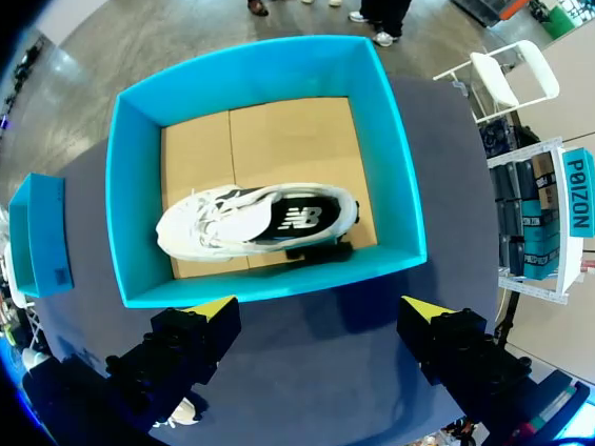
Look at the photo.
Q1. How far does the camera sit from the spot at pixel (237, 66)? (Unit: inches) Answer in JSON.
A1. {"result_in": 9.5}

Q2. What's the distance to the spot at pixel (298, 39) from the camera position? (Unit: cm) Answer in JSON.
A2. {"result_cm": 20.8}

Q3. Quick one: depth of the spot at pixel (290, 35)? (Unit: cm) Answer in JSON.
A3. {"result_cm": 114.6}

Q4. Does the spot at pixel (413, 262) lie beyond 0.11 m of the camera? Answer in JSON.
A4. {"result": true}

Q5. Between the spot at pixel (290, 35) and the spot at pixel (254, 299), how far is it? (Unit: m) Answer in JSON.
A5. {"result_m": 1.680}

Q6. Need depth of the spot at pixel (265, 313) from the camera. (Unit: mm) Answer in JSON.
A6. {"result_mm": 347}

